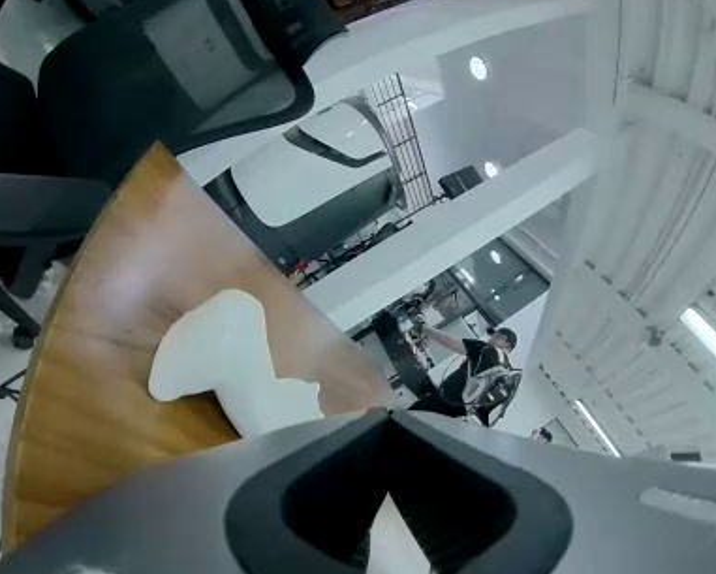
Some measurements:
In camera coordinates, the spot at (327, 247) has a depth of 1.6 metres.
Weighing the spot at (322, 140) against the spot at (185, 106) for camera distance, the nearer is the spot at (185, 106).
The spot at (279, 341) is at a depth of 0.4 metres.
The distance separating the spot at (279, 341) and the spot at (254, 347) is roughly 0.2 metres.
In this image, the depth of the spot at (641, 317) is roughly 1.9 metres.
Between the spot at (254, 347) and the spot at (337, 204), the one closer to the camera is the spot at (254, 347).
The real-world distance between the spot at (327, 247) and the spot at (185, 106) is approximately 1.1 metres.
